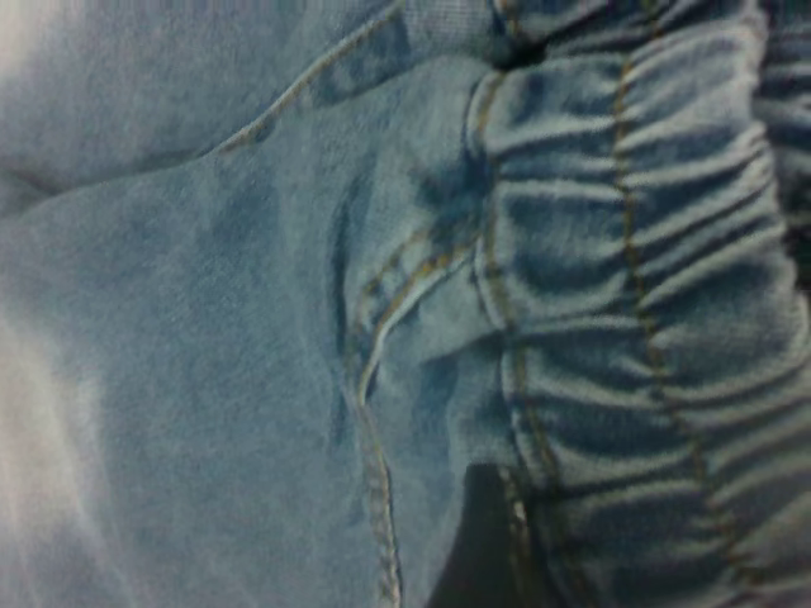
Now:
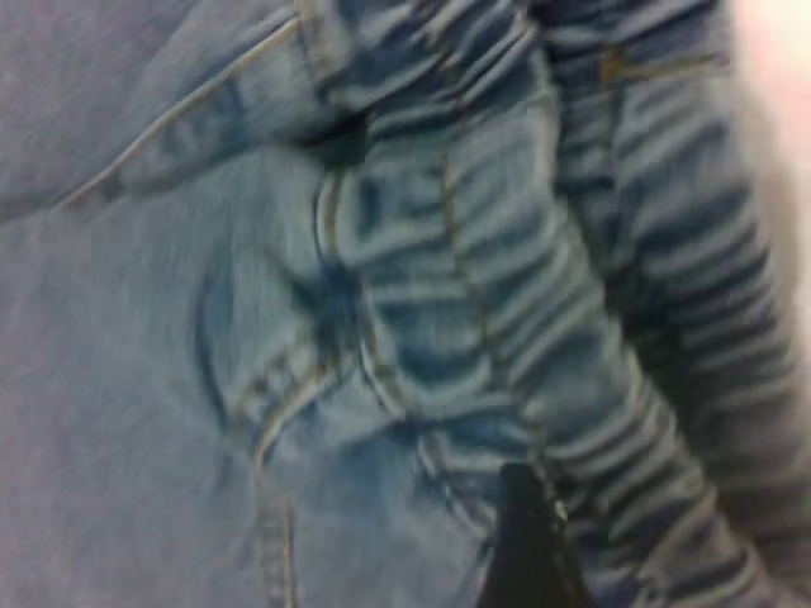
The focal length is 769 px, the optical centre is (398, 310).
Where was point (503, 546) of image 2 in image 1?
on the gripper
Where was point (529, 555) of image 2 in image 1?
on the gripper
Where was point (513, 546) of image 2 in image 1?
on the gripper
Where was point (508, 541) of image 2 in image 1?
on the gripper
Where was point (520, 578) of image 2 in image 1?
on the gripper
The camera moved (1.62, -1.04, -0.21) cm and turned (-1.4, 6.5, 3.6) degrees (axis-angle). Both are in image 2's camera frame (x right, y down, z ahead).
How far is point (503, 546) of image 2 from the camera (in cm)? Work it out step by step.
In image 1: it moves with the camera, so can't triangulate
Estimated depth ≈ 9.7 cm
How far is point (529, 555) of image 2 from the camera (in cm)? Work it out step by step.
In image 1: it moves with the camera, so can't triangulate
Estimated depth ≈ 9.5 cm
